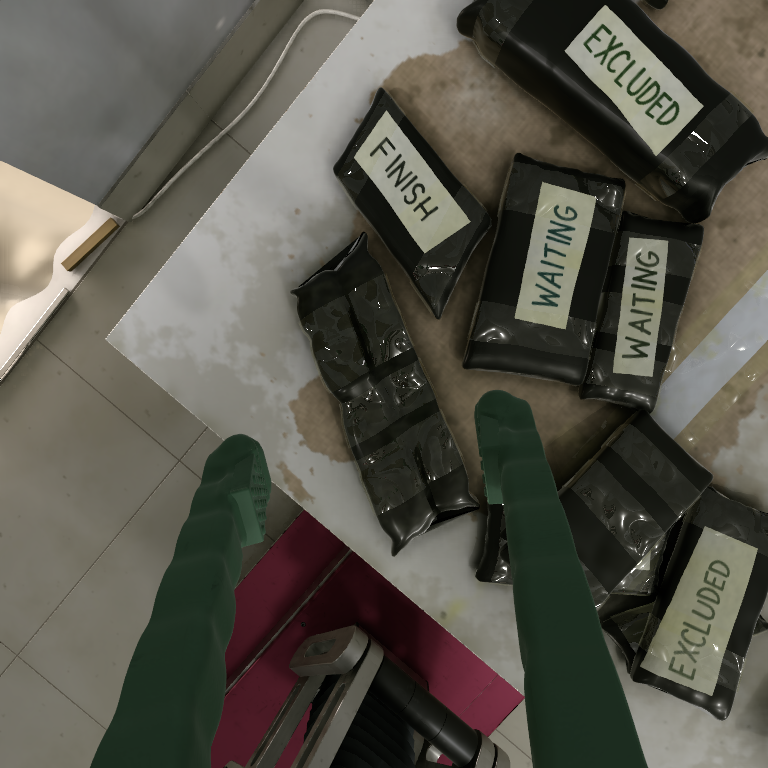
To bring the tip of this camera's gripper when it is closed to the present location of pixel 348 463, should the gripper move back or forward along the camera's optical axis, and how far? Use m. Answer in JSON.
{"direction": "forward", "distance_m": 0.112}

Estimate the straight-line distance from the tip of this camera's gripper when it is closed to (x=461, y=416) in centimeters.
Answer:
11.8

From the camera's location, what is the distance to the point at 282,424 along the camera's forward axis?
0.931 ft

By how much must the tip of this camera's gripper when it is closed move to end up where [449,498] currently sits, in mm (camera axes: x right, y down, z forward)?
(40, 40, 90)

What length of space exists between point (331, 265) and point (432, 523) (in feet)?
0.502

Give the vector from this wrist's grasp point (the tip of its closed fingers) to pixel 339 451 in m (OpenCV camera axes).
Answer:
(-0.022, 0.018, 0.112)

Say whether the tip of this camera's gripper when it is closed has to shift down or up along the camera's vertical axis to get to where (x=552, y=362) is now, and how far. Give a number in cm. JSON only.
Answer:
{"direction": "up", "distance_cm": 3.3}

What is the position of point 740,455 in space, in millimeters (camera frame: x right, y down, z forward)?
(203, 41, 275)

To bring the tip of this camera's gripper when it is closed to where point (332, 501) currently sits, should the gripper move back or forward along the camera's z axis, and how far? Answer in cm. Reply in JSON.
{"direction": "forward", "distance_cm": 11.4}

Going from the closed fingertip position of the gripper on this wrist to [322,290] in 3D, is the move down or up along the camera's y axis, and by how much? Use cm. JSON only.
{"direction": "up", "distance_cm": 7.1}

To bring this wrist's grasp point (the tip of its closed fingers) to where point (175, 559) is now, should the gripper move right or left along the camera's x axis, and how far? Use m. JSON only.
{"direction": "left", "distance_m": 0.043}

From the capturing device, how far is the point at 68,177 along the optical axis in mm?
821

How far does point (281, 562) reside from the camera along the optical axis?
0.861 m

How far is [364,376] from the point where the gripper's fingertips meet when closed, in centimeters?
8.2

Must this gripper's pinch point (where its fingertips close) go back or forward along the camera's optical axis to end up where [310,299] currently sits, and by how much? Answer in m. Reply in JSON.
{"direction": "forward", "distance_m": 0.080}

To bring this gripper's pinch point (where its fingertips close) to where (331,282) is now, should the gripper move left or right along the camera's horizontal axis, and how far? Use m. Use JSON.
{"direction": "left", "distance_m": 0.023}

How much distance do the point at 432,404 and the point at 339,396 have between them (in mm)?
50

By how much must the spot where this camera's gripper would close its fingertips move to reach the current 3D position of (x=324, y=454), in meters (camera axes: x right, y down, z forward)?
(-0.031, 0.020, 0.112)

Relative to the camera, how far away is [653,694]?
28.7cm
